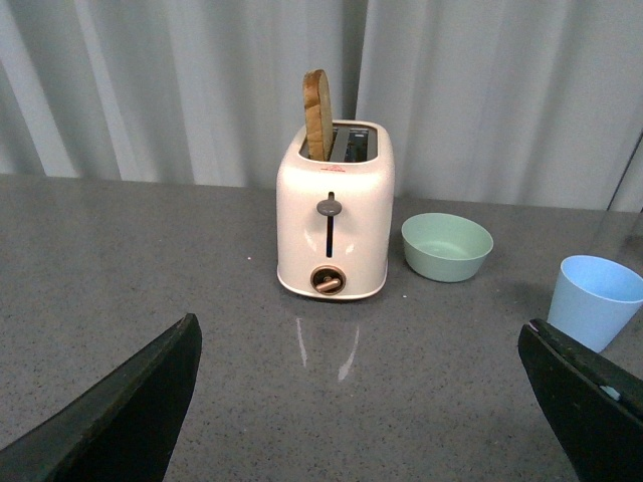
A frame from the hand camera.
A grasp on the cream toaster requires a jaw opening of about 120 millimetres.
